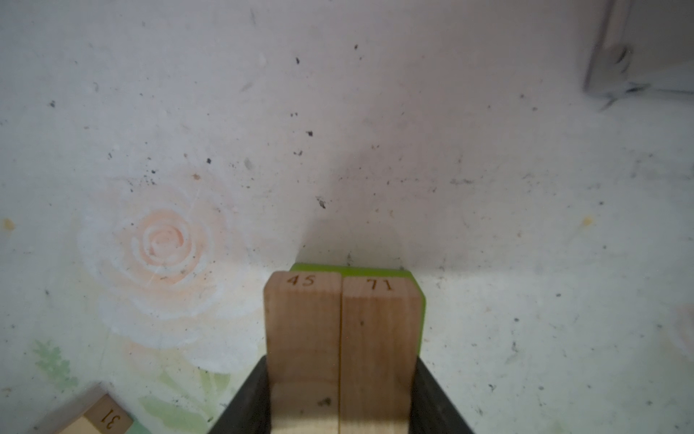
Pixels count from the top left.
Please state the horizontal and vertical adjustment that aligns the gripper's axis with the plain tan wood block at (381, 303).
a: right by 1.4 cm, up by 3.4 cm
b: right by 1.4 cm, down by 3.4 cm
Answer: a: right by 1.4 cm, up by 3.4 cm
